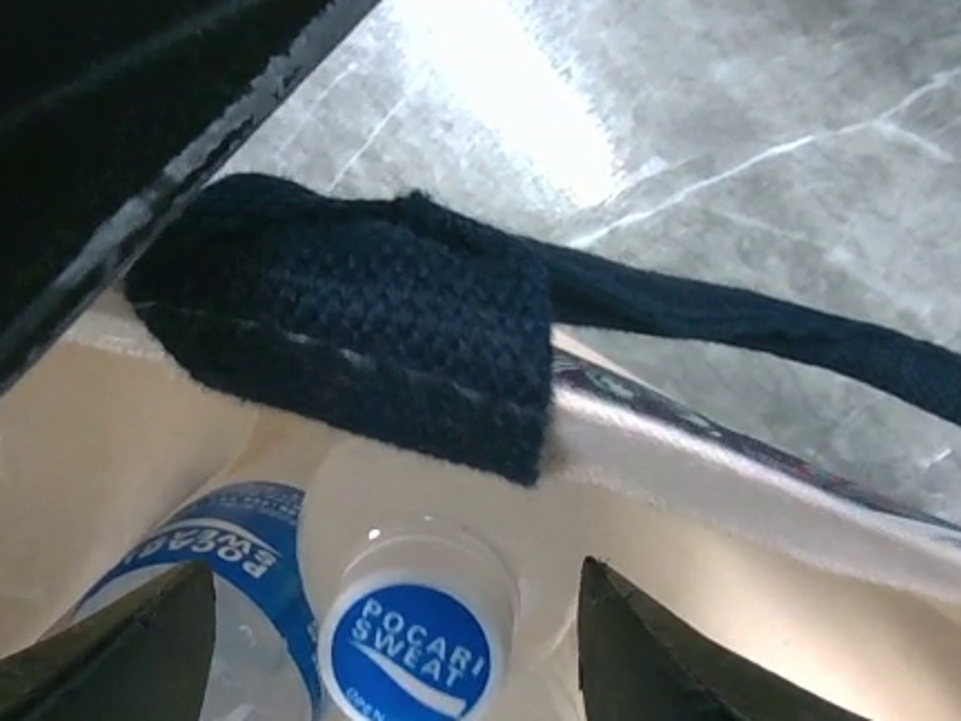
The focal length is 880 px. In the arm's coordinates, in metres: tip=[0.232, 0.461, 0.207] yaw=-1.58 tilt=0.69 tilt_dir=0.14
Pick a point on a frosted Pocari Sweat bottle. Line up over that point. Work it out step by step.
Frosted Pocari Sweat bottle: at (263, 704)
Going straight down, the gripper lands at: (390, 579)
Offset right in the image ≈ -0.031 m
Offset up in the image ≈ -0.035 m
Image right, in the arm's axes = (cos(yaw), sin(yaw)) = (cos(-1.58), sin(-1.58)) = (-0.009, -1.000)
Image up, in the arm's axes = (-sin(yaw), cos(yaw)) = (1.000, -0.009)
Move = offset right × image right + offset up × image up = -0.031 × (-0.009, -1.000) + (-0.035) × (1.000, -0.009) = (-0.035, 0.031) m
Target = tip + move = (0.232, 0.461) + (-0.035, 0.031) = (0.197, 0.492) m
Length of the move = √((-0.035)² + 0.031²) = 0.047 m
Lined up already (within 0.02 m)? 0.047 ≥ 0.02, so no
